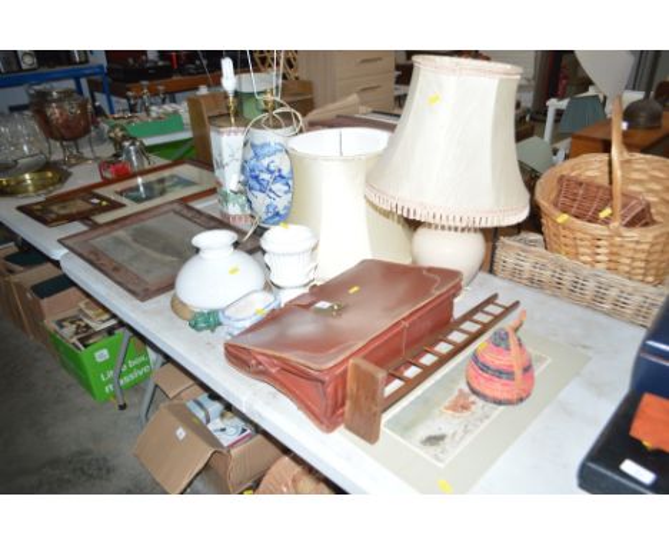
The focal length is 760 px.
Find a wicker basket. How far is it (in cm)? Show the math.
Location: (599, 203)
Edges: (558, 192), (653, 220)
Apparent size = √((653 − 558)² + (220 − 192)²) = 99 px
Real size ≈ 27.1 cm
Distance = focal length × real size / apparent size = 760 × 27.1 / 99 = 208.0 cm
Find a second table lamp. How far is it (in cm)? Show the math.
Location: (455, 159)
Edges: (443, 265), (463, 59)
Apparent size = √((463 − 443)² + (265 − 59)²) = 207 px
Real size ≈ 44.5 cm
Distance = focal length × real size / apparent size = 760 × 44.5 / 207 = 163.4 cm
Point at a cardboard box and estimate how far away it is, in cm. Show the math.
Location: (196, 445)
Edges: (153, 416), (252, 482)
Apparent size = √((252 − 153)² + (482 − 416)²) = 119 px
Real size ≈ 36.4 cm
Distance = focal length × real size / apparent size = 760 × 36.4 / 119 = 232.5 cm
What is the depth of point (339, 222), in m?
1.869
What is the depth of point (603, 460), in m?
1.417
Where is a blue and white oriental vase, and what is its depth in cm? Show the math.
Location: (269, 175)
Edges: (266, 129), (270, 225)
Apparent size = √((270 − 266)² + (225 − 129)²) = 96 px
Real size ≈ 26.2 cm
Distance = focal length × real size / apparent size = 760 × 26.2 / 96 = 207.4 cm
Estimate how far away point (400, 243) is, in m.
1.944
